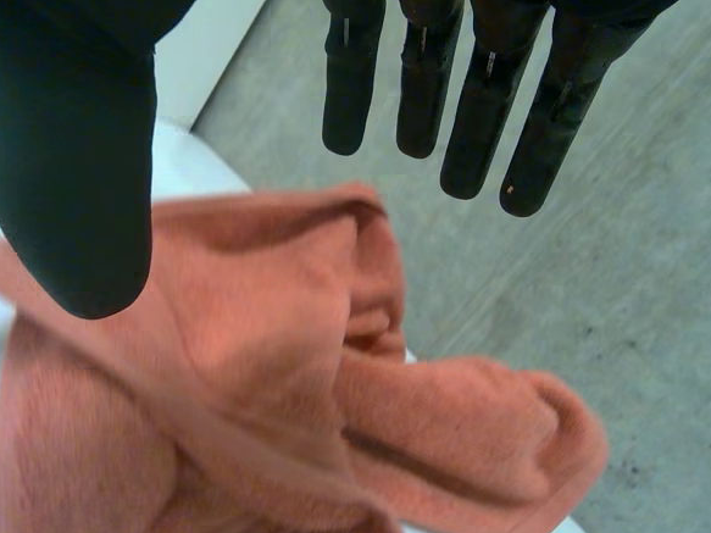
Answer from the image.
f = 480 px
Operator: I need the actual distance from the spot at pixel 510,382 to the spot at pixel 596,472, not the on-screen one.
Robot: Around 9.1 centimetres.
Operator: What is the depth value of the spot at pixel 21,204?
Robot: About 6.9 centimetres from the camera.
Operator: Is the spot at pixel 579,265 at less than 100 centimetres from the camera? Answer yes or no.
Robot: Yes
